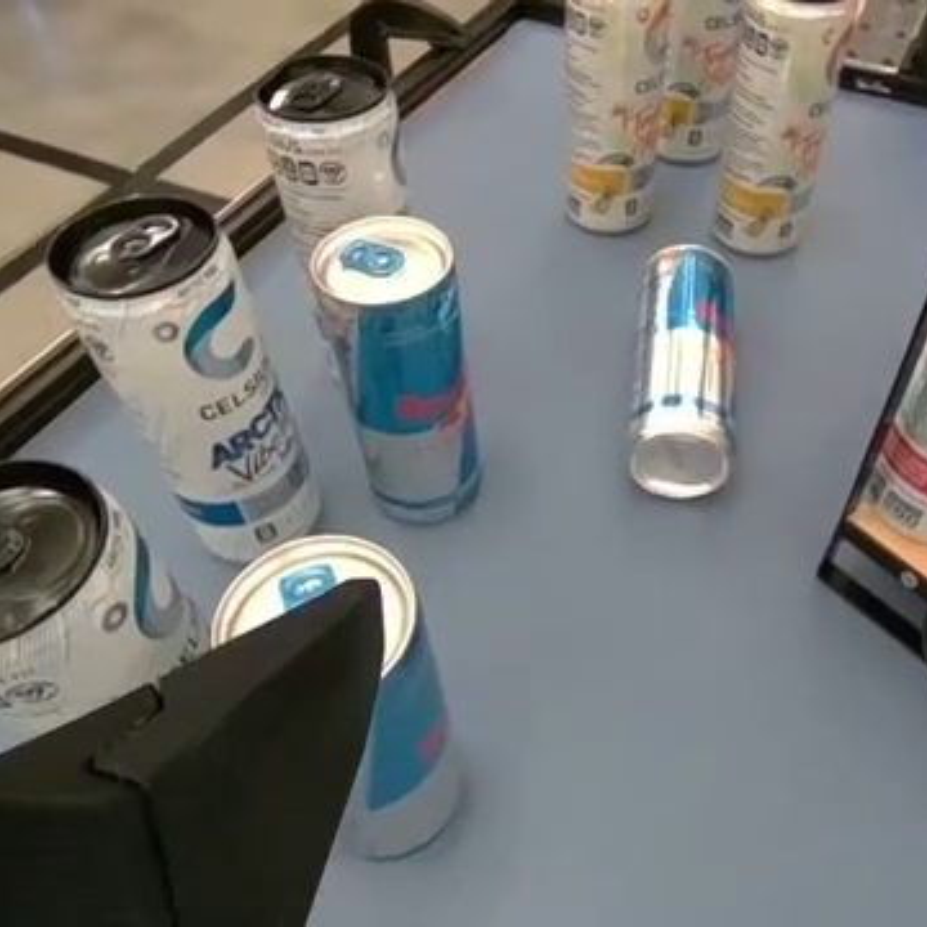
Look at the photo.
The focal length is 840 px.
If the blue can at (384, 261) were nudged slightly to the right from the camera's view, would the blue can at (384, 261) and the newest can at (24, 601) end up closer together or further apart?

Further apart.

Assuming identical actual sizes, which would cover more pixels: the newest can at (24, 601) or the blue can at (384, 261)?

The newest can.

Which direction should the newest can at (24, 601) be pushed, away from the camera or toward the camera, so it ends up the same distance from the lens as the blue can at (384, 261)?

Away from the camera.

Treating the image as a 2D array with row 0 at the bottom, is the blue can at (384, 261) in a lower-numbered row than the newest can at (24, 601)?

No.

Shove the newest can at (24, 601) toward the blue can at (384, 261): does it go right or left in this picture?

Right.

